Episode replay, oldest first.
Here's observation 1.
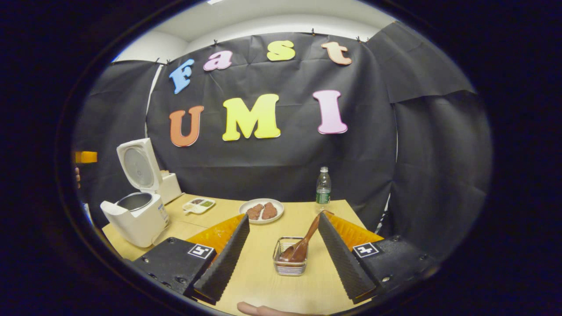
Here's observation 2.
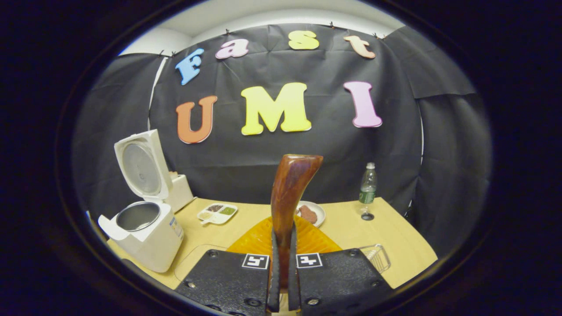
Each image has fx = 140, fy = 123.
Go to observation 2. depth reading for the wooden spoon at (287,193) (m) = 0.097
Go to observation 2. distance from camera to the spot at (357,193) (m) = 0.691
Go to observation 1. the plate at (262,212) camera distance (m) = 0.595
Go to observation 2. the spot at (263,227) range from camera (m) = 0.118
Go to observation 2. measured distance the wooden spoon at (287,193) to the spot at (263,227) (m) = 0.054
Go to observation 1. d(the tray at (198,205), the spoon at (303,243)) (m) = 0.587
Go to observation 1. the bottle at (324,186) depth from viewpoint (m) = 0.541
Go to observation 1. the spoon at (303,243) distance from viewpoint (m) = 0.251
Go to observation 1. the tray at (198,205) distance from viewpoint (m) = 0.598
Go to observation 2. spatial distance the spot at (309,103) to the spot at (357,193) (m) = 0.608
